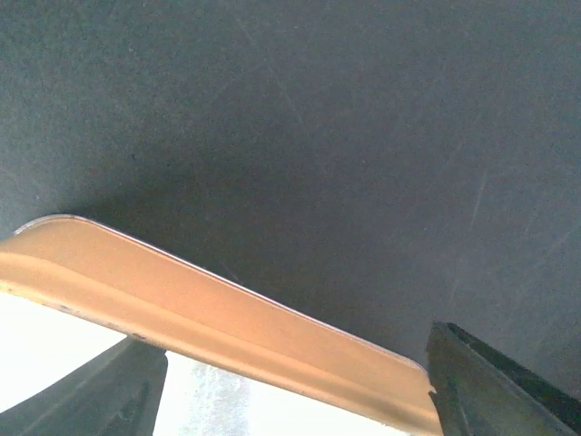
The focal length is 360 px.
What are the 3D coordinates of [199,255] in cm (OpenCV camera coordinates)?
(-3.1, 1.3, 12.6)

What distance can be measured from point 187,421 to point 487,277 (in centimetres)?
14.5

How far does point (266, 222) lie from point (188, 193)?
2.9 centimetres

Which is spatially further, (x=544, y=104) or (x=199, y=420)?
(x=544, y=104)

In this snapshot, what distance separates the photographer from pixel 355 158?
5.35 inches

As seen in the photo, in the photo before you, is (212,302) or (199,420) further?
(199,420)

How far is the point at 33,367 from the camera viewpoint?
0.115 meters

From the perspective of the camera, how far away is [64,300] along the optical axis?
0.217ft

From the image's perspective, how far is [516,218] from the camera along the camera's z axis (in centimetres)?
16.4

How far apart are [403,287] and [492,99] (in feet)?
0.289

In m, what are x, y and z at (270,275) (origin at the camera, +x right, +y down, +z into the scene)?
(-0.006, 0.021, 0.134)

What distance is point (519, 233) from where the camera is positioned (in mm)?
166

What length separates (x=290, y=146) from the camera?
0.420ft

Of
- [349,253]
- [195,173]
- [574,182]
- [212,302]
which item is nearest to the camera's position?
[212,302]

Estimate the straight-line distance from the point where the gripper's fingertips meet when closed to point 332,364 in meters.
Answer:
0.014

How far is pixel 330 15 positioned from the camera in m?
0.124

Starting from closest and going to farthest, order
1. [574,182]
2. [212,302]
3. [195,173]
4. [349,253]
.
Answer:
[212,302] < [195,173] < [349,253] < [574,182]

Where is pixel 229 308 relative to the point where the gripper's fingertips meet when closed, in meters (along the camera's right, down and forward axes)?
(-0.019, -0.008, 0.007)

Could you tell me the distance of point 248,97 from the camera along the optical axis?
0.121 m

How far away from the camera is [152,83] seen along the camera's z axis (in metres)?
0.112

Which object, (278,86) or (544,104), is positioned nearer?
(278,86)

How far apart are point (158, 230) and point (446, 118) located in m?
0.120

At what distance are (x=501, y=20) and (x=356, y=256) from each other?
4.45 inches

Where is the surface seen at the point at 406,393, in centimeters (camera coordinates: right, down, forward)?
(3.7, 5.5, 11.0)

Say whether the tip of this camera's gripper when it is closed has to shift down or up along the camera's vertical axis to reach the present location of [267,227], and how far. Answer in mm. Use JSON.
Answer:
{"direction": "up", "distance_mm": 30}

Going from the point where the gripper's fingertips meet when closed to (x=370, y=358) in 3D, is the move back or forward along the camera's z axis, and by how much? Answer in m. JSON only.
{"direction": "forward", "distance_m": 0.033}

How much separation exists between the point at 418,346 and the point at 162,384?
0.115 metres
